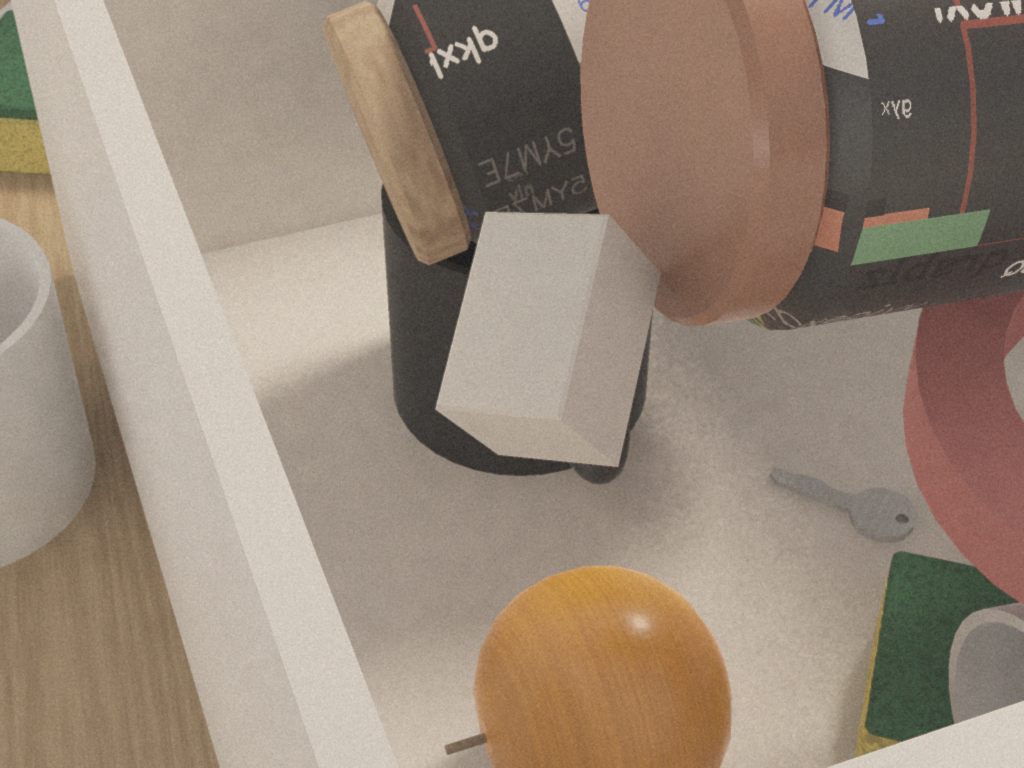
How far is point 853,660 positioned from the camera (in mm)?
469

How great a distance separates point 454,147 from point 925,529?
0.19 metres

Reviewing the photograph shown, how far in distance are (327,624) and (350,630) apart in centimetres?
27.6

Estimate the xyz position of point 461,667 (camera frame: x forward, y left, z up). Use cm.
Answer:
(46.7, 1.4, -7.8)

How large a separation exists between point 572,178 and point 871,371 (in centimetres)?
16.5

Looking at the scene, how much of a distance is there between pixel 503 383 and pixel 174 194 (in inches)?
2.78

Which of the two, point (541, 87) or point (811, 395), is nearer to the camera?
point (541, 87)

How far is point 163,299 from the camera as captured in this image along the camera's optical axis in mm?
248

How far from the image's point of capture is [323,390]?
547 mm

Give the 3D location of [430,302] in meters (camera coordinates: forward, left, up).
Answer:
(0.483, 0.023, 0.023)

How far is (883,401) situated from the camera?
544 millimetres

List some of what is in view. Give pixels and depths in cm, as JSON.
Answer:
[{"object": "key", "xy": [862, 508], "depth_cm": 50.6}]

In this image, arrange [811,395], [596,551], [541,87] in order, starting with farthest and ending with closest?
[811,395]
[596,551]
[541,87]

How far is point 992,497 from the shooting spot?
0.35 m

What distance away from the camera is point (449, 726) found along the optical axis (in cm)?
45.3

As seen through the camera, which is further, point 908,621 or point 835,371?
point 835,371

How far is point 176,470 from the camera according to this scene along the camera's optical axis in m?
0.31

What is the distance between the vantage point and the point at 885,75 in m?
0.29
